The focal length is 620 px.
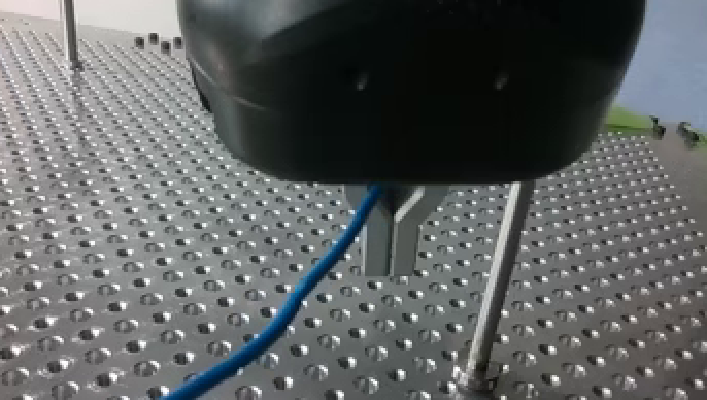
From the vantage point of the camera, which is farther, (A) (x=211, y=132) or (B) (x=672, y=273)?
(A) (x=211, y=132)

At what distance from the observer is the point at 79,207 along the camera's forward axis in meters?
0.337

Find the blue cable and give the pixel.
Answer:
(260, 339)

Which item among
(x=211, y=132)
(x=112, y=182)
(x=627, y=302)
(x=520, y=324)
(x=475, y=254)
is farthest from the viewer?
(x=211, y=132)

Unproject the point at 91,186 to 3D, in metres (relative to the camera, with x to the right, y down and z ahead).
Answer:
(-0.151, -0.008, 0.361)

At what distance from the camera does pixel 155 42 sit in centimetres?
69.6

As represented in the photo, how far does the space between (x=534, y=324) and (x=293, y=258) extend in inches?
4.71

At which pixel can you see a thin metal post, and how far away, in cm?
[495, 277], 22.5 cm

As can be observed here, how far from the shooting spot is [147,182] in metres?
0.374

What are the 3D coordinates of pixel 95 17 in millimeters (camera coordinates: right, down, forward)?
(-490, -346, 1205)

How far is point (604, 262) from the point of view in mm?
349

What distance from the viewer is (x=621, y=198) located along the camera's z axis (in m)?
0.437

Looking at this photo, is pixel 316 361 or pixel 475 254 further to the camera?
pixel 475 254

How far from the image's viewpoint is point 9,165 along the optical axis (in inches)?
14.67

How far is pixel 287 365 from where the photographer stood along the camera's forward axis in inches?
9.45

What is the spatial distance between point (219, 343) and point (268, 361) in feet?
0.071

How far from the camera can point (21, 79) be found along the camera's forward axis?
52.3 centimetres

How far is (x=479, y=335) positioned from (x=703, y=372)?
113mm

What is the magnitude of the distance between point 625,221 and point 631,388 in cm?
17.2
